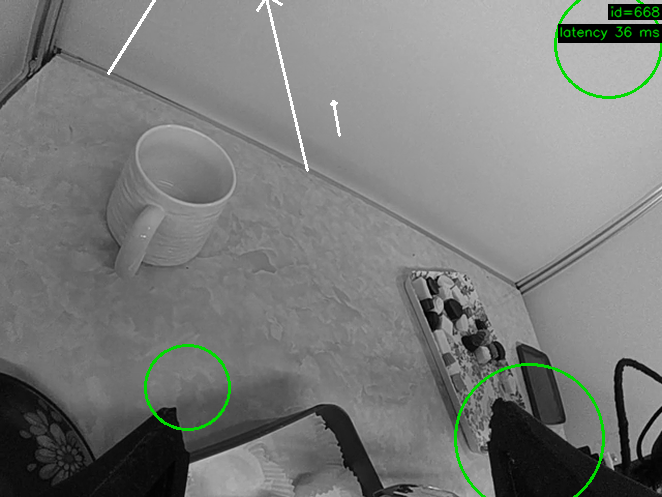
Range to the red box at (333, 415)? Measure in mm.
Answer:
276
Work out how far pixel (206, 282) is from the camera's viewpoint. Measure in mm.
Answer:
326
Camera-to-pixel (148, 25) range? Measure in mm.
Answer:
356
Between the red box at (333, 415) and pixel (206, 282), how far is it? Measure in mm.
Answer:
165
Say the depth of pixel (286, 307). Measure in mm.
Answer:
373
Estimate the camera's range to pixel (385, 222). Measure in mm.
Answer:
606
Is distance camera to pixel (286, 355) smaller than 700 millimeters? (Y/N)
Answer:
Y
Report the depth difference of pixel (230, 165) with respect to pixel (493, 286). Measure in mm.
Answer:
-478
